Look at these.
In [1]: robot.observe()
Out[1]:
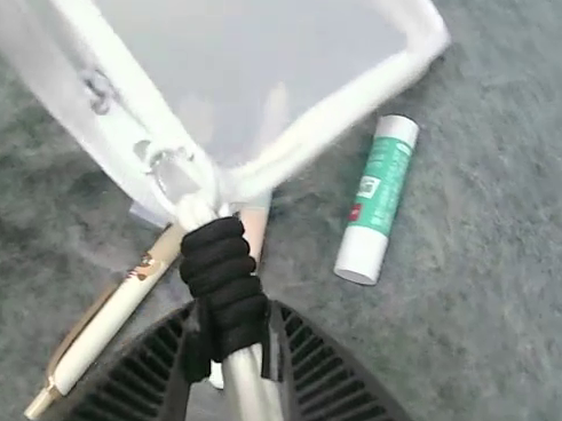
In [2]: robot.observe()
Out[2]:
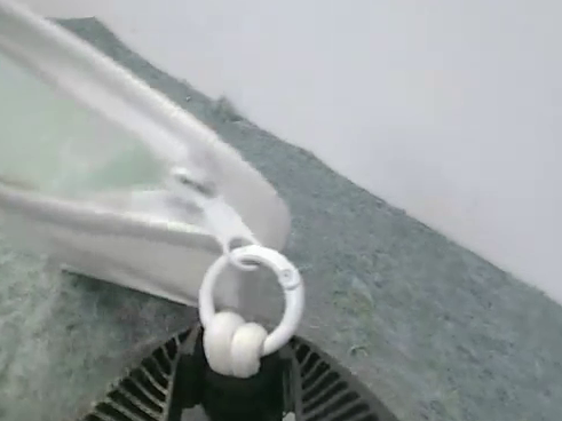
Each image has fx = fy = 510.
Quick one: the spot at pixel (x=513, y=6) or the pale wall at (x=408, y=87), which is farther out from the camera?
the pale wall at (x=408, y=87)
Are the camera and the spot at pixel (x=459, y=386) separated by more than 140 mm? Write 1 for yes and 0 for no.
1
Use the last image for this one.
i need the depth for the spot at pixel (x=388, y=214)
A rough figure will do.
approximately 408 mm
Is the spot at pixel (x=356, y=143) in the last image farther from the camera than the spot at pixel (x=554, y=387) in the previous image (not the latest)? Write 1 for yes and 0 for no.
1
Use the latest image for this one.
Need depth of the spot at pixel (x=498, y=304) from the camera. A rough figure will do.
approximately 353 mm
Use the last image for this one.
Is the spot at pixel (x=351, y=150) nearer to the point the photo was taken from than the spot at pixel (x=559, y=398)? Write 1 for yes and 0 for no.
0
